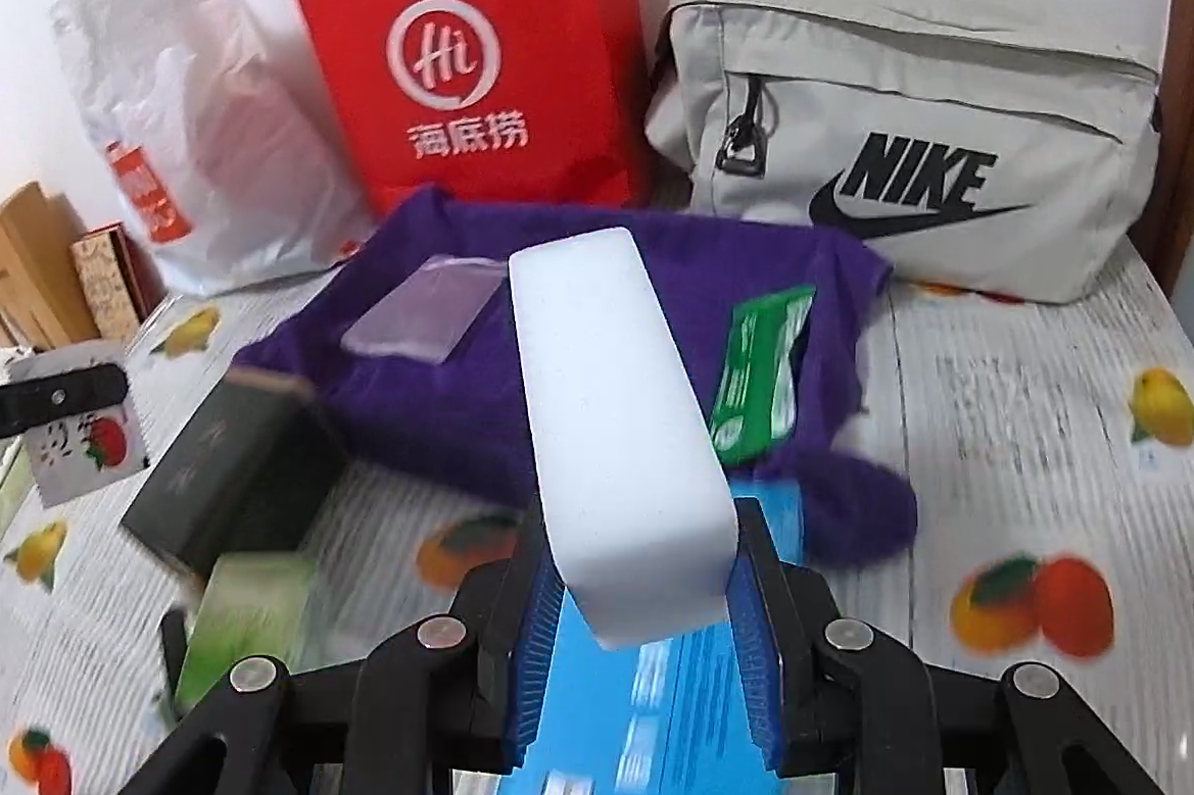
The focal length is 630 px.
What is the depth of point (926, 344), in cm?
34.9
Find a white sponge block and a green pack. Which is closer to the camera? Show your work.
White sponge block: pixel (616, 416), depth ≈ 11.2 cm
Green pack: pixel (248, 615), depth ≈ 19.9 cm
Comparison: 11.2 < 19.9
Closer to the camera: white sponge block
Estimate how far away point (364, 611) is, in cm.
26.4
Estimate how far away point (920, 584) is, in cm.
24.3
